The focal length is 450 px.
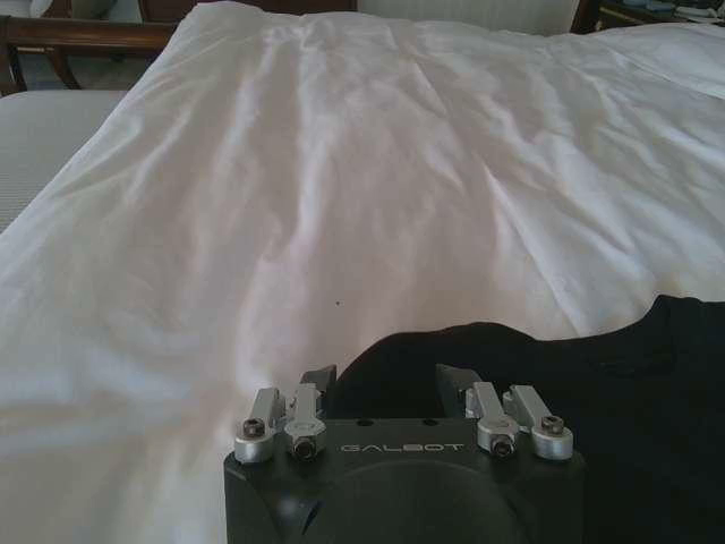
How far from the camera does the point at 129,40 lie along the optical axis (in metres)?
1.084

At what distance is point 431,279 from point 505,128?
1.188 feet

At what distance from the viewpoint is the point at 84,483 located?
0.727 feet

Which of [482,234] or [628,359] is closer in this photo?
[628,359]

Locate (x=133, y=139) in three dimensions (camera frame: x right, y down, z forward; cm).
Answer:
(-25.6, -15.3, 49.0)

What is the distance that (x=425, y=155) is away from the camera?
52.2 cm

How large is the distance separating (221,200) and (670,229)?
1.441 ft

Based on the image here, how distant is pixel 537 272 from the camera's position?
0.388m

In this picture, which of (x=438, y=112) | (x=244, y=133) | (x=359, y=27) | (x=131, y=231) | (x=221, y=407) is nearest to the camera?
(x=221, y=407)

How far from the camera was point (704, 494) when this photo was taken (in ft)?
0.756

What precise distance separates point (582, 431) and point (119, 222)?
37.1cm

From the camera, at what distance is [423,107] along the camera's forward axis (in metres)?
0.636

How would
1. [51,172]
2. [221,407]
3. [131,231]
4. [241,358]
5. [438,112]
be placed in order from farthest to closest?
1. [51,172]
2. [438,112]
3. [131,231]
4. [241,358]
5. [221,407]

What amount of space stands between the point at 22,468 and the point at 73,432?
0.087 feet

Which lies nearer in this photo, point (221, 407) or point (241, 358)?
point (221, 407)

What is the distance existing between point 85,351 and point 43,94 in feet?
3.637

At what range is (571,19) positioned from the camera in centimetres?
302.5

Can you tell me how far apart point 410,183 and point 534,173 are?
15.9cm

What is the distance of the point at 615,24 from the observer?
6.052ft

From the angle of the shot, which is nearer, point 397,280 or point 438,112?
point 397,280

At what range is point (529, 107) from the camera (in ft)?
2.307

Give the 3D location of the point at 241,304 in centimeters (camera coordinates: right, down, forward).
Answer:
(-9.0, 1.9, 32.9)

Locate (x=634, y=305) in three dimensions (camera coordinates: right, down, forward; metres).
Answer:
(0.222, 0.023, 0.364)
